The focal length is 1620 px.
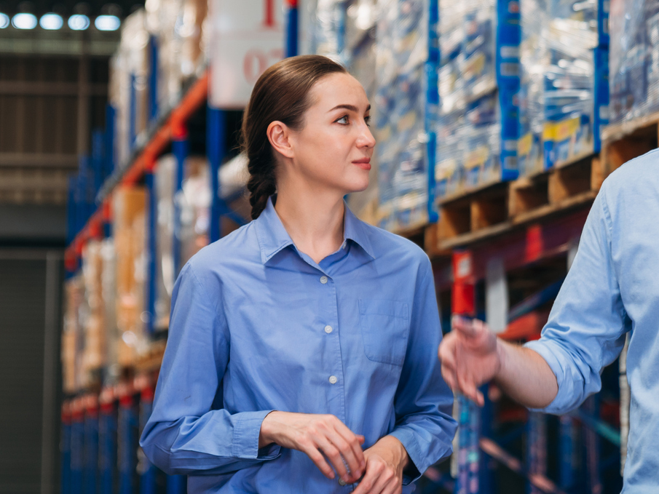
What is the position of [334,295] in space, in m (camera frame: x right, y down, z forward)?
(0.01, 0.08, 2.85)

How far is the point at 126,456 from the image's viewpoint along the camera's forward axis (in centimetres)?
1506

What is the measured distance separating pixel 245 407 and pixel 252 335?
130 millimetres

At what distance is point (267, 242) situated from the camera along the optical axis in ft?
9.48

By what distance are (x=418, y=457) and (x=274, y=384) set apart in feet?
0.93

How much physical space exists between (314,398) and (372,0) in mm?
4119

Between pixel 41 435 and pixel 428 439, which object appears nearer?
pixel 428 439

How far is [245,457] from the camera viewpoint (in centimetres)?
269

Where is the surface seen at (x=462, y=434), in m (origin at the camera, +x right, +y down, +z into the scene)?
(0.49, 0.69, 6.11)

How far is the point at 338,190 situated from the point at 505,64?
2491 millimetres

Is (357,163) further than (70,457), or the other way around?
(70,457)

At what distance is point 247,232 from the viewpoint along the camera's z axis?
294 centimetres

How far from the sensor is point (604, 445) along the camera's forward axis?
12.6 metres

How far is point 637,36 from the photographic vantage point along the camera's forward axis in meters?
4.38

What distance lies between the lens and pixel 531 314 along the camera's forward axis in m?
7.49

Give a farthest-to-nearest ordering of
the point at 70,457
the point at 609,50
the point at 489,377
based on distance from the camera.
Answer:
the point at 70,457 → the point at 609,50 → the point at 489,377

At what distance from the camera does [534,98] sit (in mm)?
5087

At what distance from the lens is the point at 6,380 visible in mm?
22658

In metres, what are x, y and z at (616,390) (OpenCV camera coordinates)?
(1.61, 0.81, 9.38)

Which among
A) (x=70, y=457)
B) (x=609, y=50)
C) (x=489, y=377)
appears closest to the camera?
(x=489, y=377)

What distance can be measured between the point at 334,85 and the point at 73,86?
2116cm

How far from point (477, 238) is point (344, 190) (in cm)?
275

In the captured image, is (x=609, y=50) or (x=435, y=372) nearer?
(x=435, y=372)
